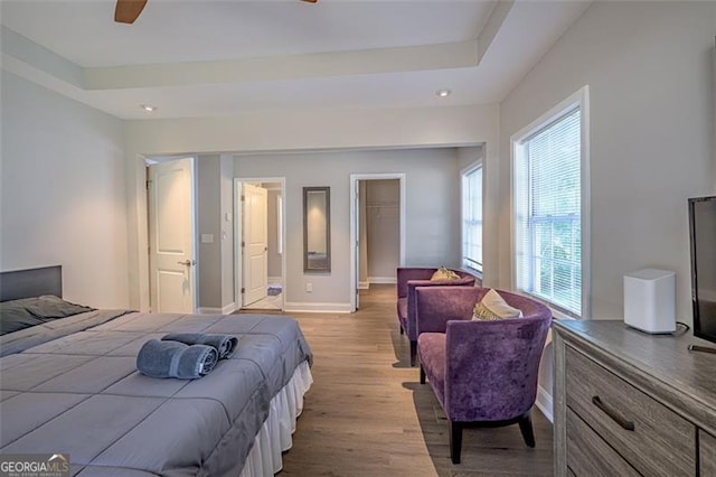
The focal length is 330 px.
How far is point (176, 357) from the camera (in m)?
1.398
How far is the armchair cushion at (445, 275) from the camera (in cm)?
365.8
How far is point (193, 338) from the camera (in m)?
1.612
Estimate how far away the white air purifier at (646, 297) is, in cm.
117.4
